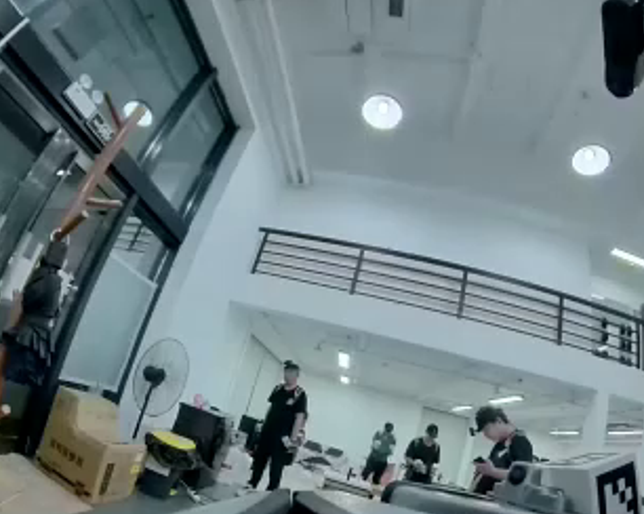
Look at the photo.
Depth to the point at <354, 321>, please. It's about 404 cm away.
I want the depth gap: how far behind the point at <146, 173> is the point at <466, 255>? The point at <466, 255> is 168 cm farther back.
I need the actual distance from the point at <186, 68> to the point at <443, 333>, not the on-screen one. roughly 432 cm
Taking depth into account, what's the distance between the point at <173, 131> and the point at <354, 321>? Somewhere around 300 cm.
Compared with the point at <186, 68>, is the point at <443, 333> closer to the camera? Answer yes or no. no
